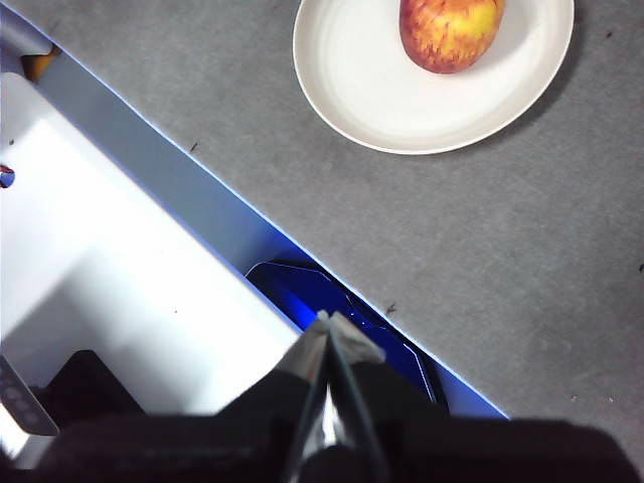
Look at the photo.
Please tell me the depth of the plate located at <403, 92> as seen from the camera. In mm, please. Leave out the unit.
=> 358
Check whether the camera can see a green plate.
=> No.
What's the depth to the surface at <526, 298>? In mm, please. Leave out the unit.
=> 311
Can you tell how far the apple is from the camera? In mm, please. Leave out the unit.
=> 292
